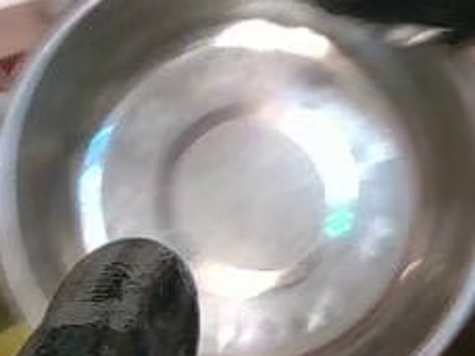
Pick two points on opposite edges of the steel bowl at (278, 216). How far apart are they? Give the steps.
Real size ~ 14.1 cm
Endpoints: (51, 35), (443, 347)
Size in the image = sqrt((443 - 51)**2 + (347 - 35)**2) = 501 px
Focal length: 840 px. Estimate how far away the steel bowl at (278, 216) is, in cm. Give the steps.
Depth = focal length * real size / size in the image = 840 * 14.1 / 501 = 23.6 cm
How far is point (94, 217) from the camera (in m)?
0.261
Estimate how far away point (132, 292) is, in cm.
8.7
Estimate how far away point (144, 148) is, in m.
0.262
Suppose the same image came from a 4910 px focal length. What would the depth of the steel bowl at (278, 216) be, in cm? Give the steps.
Depth = focal length * real size / size in the image = 4910 * 14.1 / 501 = 138.2 cm
